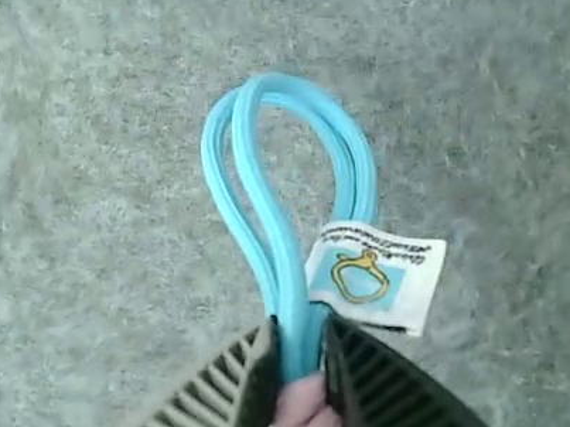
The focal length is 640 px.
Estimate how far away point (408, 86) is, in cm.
21.0
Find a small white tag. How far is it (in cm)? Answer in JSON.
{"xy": [378, 277], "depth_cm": 14.1}
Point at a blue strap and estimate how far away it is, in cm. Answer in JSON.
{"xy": [275, 256], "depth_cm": 13.7}
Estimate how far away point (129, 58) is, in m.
0.212
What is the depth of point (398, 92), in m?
0.210
